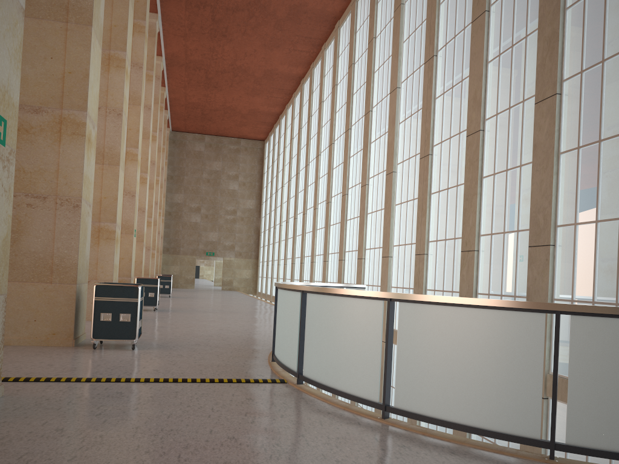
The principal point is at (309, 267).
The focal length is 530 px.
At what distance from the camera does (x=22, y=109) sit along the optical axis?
1247cm

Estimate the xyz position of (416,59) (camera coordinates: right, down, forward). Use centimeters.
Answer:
(412, -803, 2068)

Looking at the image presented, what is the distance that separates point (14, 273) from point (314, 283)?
8.09 meters

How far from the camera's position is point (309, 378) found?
9.06 metres

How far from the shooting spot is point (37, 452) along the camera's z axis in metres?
5.42

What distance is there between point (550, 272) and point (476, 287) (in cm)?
330

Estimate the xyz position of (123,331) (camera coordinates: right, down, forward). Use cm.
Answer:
(-435, 152, 1251)

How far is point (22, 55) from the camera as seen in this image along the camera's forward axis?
41.0 ft

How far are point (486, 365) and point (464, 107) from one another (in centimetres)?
1237

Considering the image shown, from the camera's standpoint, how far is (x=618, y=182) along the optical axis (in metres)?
10.6

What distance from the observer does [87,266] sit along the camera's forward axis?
13995 mm

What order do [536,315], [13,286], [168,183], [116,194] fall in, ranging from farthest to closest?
[168,183]
[116,194]
[13,286]
[536,315]

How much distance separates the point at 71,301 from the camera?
41.5ft

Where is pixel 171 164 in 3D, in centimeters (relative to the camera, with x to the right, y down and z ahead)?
(-1521, -1133, 5916)

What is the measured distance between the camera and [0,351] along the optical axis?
757 centimetres

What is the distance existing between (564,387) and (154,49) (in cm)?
2989

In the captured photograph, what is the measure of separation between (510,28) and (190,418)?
1335cm

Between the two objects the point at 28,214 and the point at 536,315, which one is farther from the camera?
the point at 28,214

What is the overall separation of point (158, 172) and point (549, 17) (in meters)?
37.1

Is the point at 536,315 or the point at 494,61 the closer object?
the point at 536,315

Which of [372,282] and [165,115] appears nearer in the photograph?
[372,282]

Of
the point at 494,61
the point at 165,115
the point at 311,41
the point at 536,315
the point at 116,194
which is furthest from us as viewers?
the point at 165,115

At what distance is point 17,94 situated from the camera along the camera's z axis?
7.68 meters
